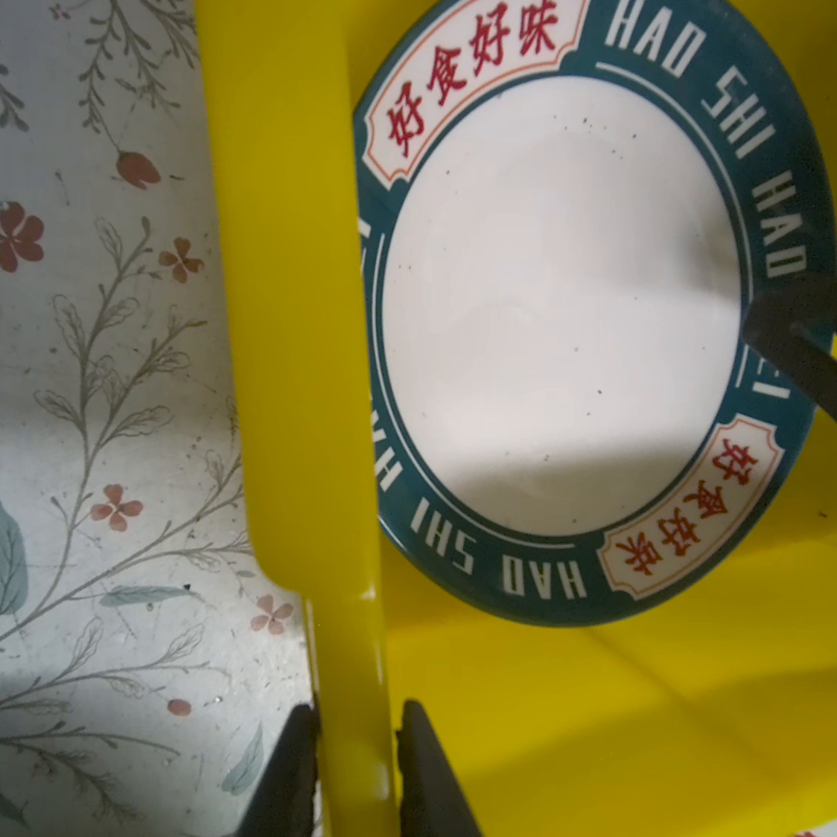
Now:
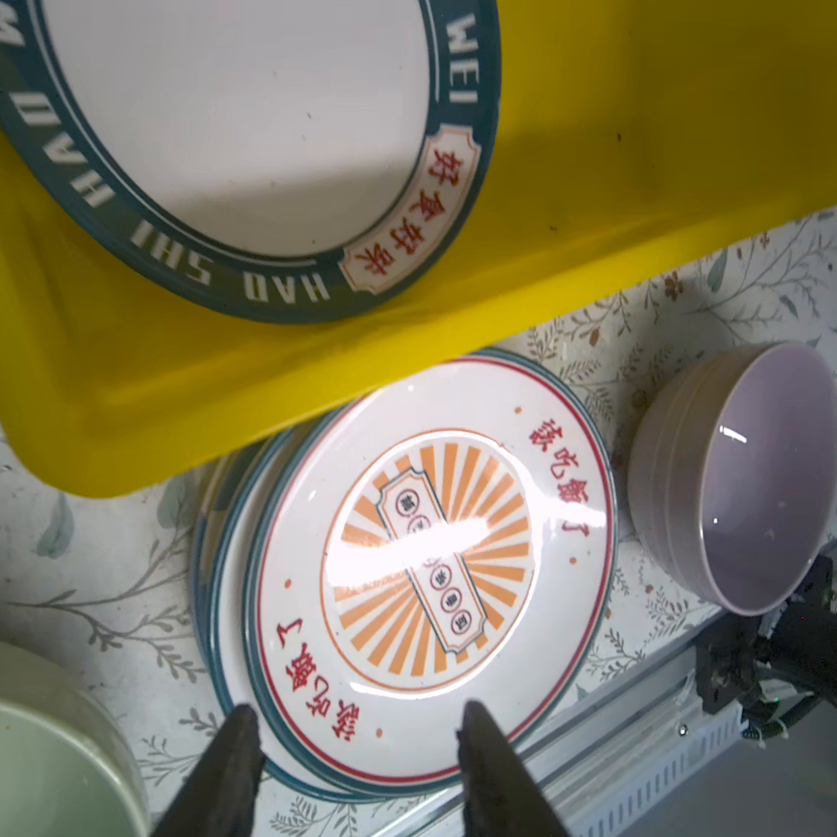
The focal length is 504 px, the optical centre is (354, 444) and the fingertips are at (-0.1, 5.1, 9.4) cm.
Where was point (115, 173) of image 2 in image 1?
[408, 449]
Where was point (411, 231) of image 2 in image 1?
[683, 526]
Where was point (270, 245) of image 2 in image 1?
[532, 523]
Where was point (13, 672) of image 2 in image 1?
out of view
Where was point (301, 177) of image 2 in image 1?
[576, 453]
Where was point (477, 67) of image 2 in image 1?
[795, 363]
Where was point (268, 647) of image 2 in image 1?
out of view
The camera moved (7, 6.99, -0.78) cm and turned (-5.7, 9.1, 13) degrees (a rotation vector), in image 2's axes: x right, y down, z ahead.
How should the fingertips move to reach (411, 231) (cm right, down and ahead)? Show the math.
Match in image 1: (683, 526)
Lens distortion: small, but non-square pixels can throw off triangulation
Depth ~ 21.7 cm
Right of the camera ~ 2.4 cm
Down from the camera ~ -8.6 cm
Offset = (right, down, depth) - fingertips = (2.4, -8.6, 21.7) - (-0.1, 5.1, 9.4) = (2.5, -13.7, 12.3) cm
Between the fingers? no
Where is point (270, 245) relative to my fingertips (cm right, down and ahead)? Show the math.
Match in image 1: (532, 523)
Lens distortion: small, but non-square pixels can throw off triangulation
Depth ~ 19.9 cm
Right of the camera ~ -3.3 cm
Down from the camera ~ -7.4 cm
Offset = (right, down, depth) - fingertips = (-3.3, -7.4, 19.9) - (-0.1, 5.1, 9.4) = (-3.2, -12.5, 10.5) cm
Between the fingers? no
